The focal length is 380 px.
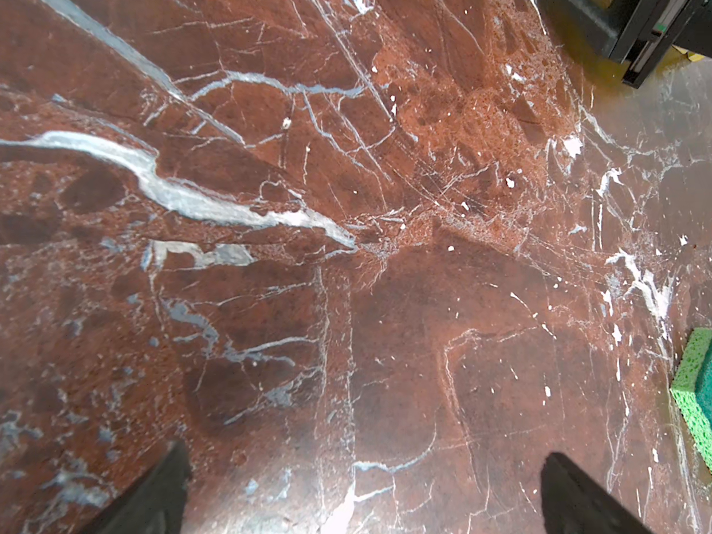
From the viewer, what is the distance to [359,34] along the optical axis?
0.188m

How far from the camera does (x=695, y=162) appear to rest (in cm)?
36.6

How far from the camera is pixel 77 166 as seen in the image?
126 millimetres

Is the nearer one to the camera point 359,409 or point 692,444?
point 359,409

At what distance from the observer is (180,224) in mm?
138

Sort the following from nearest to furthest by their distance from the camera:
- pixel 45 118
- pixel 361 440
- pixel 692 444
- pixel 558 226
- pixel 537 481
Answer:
1. pixel 45 118
2. pixel 361 440
3. pixel 537 481
4. pixel 558 226
5. pixel 692 444

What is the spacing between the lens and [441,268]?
0.636ft

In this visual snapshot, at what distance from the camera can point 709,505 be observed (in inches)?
11.33

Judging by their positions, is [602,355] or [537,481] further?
[602,355]

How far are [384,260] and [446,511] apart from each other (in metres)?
0.109

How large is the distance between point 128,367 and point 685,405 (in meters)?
0.357

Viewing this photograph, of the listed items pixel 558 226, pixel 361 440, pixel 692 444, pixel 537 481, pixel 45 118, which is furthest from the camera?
pixel 692 444

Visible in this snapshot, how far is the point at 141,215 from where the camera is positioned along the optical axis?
133 mm

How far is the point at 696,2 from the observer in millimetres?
195

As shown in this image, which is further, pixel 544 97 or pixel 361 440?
pixel 544 97

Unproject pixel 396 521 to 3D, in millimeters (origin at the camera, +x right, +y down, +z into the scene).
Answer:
(17, 99, 163)

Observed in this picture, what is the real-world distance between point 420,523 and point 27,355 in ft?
0.511

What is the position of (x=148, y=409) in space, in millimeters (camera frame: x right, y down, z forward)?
(-67, 43, 126)

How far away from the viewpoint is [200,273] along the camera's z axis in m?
0.139

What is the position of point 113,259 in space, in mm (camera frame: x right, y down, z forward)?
(-79, -2, 127)

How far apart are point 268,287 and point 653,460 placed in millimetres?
285

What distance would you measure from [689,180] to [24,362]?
483 millimetres

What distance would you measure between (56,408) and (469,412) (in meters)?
0.164
